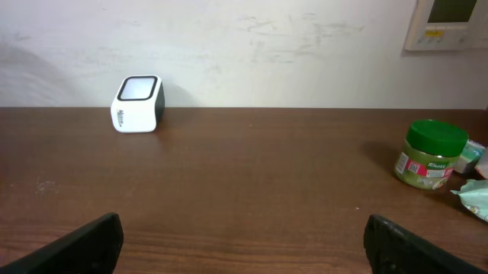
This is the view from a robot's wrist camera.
Distance from the end of the fingers to the green-lidded jar seen at (436, 140), please.
34cm
